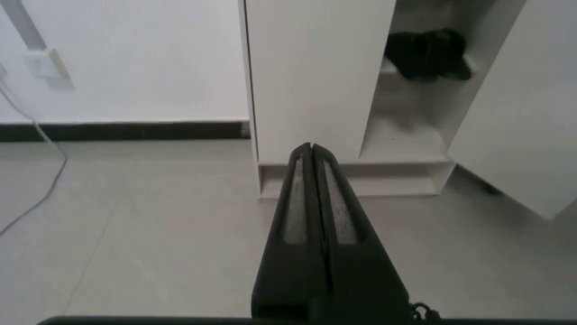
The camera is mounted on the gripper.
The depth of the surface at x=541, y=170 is 50.9 cm.
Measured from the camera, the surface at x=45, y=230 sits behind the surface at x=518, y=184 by 11.5 cm.
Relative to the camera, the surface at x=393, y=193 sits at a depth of 73.7 cm.
